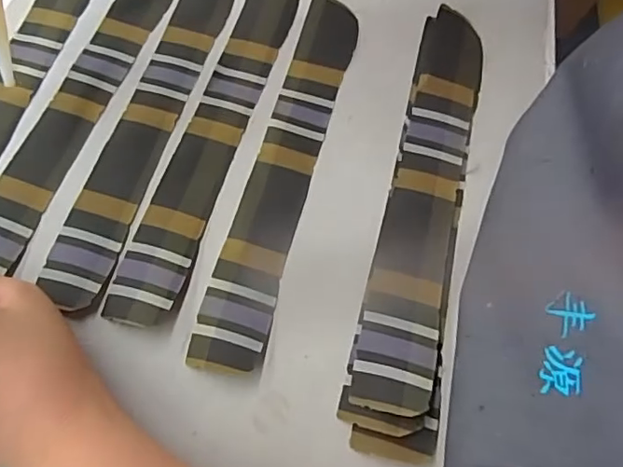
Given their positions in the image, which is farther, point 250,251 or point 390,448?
point 250,251

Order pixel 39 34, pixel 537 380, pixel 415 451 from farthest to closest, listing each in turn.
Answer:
1. pixel 39 34
2. pixel 415 451
3. pixel 537 380

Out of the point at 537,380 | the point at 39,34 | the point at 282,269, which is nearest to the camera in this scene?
the point at 537,380

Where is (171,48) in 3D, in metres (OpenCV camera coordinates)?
(-0.095, -0.125, 0.349)

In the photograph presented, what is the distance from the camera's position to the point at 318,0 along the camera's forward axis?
0.368 metres

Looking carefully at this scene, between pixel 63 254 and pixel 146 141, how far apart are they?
8.6 cm

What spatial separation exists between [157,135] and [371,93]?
14.0cm

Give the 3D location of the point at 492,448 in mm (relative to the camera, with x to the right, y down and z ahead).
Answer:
(65, 79, 217)

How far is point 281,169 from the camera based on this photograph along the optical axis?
323 millimetres

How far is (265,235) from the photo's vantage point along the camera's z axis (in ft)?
1.000

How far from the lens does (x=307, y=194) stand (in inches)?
12.57

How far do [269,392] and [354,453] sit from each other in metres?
0.048

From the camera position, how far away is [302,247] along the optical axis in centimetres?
30.5

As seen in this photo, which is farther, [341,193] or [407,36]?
[407,36]

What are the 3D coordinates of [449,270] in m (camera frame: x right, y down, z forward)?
(0.072, 0.019, 0.304)

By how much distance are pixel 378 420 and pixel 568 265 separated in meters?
0.107

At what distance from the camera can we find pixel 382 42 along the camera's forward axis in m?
0.372

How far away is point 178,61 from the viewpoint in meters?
0.346

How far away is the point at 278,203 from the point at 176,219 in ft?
0.196

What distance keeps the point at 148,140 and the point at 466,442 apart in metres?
0.229

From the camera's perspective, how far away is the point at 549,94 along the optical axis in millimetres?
296

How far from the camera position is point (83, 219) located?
290mm

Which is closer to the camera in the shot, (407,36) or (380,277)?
(380,277)
